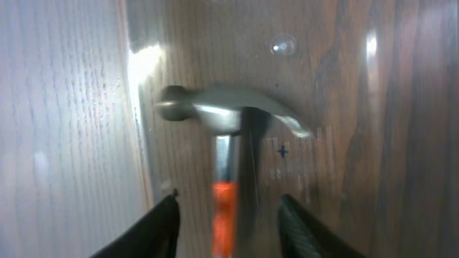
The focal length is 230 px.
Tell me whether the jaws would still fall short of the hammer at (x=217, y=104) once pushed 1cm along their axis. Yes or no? Yes
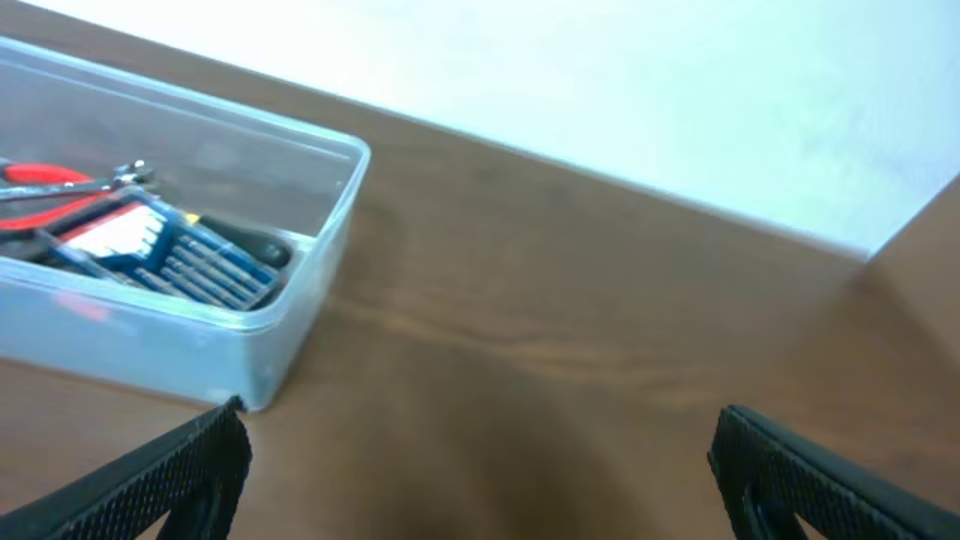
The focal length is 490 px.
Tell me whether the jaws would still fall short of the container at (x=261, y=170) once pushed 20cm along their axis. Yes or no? Yes
